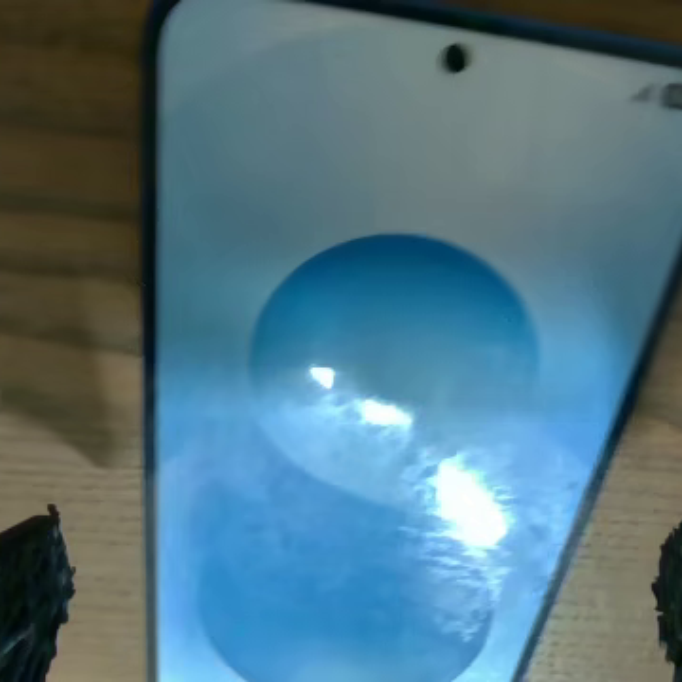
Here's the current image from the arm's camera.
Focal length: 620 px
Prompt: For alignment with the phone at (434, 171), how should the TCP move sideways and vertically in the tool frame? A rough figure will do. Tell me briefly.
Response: It needs 1cm right and 6cm up.

